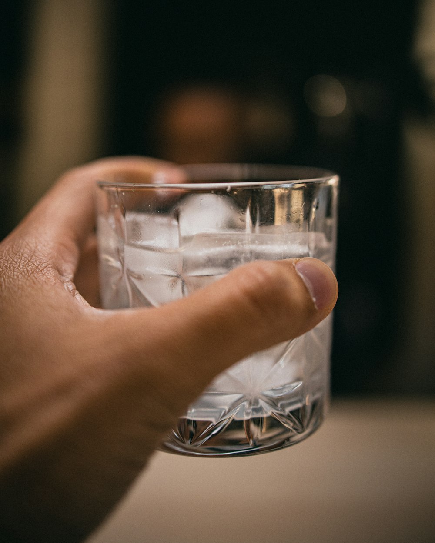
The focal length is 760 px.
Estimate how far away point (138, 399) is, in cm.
21.7
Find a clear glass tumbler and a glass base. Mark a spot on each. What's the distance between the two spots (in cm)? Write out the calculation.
Clear glass tumbler: at (204, 253), depth ≈ 24.1 cm
Glass base: at (245, 433), depth ≈ 24.7 cm
Offset in the image plane ≈ 6.0 cm
Depth offset = 24.7 - 24.1 = 0.6 cm
Distance = √(offset in the image plane² + depth offset²) = √(6.0² + 0.6²) = 6.0 cm
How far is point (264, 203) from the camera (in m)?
0.234
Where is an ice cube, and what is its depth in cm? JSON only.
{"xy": [205, 214], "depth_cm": 23.8}
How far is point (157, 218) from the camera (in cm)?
24.4
